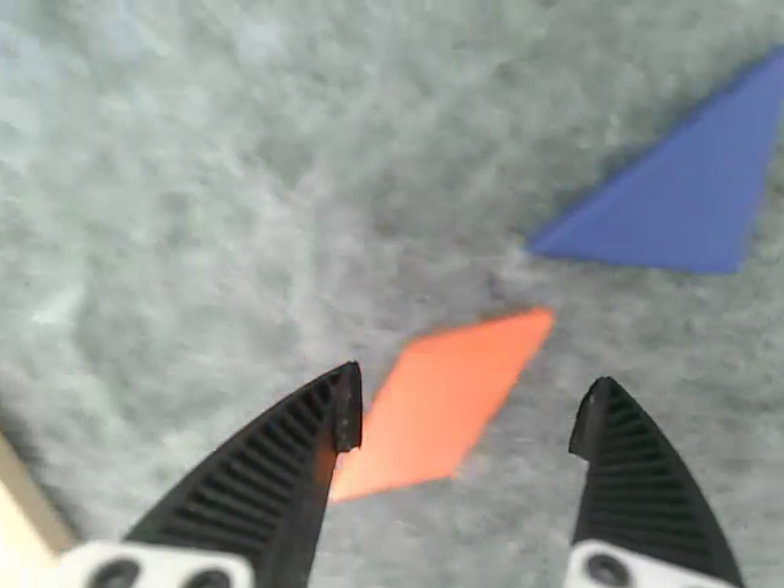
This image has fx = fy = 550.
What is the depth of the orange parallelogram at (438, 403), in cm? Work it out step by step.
Actual size ≈ 3.0 cm
Edges: (390, 372), (482, 432)
Size in the image = sqrt((482 - 390)^2 + (432 - 372)^2) = 110 px
Distance = focal length * actual size / size in the image = 550 * 3.0 / 110 = 15.0 cm
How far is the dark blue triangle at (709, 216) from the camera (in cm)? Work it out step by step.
Actual size ≈ 3.3 cm
Edges: (655, 147), (742, 258)
Size in the image = sqrt((742 - 655)^2 + (258 - 147)^2) = 141 px
Distance = focal length * actual size / size in the image = 550 * 3.3 / 141 = 12.9 cm
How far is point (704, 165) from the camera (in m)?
0.122
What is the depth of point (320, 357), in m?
0.145
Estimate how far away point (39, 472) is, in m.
0.155
